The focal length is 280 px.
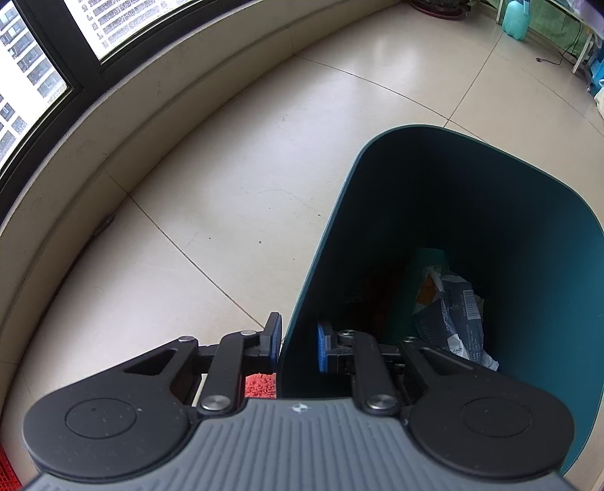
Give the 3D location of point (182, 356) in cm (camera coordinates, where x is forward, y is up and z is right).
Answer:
(8.3, -3.4, -3.9)

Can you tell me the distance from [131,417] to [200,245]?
0.478m

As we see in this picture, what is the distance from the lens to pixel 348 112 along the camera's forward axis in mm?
595

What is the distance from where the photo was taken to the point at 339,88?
0.633 m

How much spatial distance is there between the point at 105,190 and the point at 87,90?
23.7 cm

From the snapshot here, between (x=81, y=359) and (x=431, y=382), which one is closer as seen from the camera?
(x=431, y=382)

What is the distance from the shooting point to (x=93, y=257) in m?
0.525

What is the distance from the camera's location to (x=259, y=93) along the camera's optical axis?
0.653 meters

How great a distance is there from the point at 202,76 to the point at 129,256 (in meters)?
0.453

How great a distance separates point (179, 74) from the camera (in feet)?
1.690

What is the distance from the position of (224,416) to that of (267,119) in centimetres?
65.3

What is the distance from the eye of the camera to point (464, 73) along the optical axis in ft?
2.116

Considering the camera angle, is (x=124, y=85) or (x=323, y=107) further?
(x=323, y=107)

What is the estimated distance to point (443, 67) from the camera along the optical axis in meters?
0.656

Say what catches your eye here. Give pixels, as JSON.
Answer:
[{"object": "teal bin", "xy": [491, 227]}]

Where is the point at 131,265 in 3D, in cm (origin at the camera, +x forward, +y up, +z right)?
(50.4, -2.7, -34.8)

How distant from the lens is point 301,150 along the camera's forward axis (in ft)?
1.841

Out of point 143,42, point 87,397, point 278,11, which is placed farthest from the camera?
point 278,11
